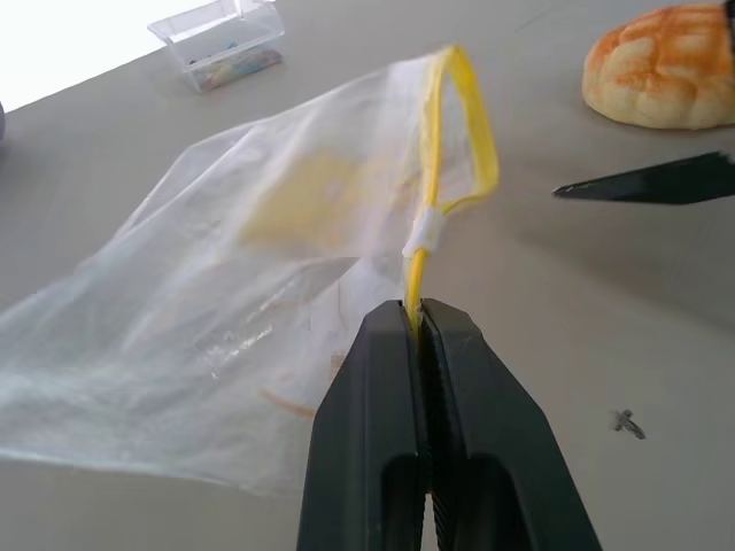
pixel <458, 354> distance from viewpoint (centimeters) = 7.2
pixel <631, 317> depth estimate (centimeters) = 16.1
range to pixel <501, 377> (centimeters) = 6.8
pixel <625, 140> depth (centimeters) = 24.1
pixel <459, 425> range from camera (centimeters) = 6.2
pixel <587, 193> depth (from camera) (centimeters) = 18.2
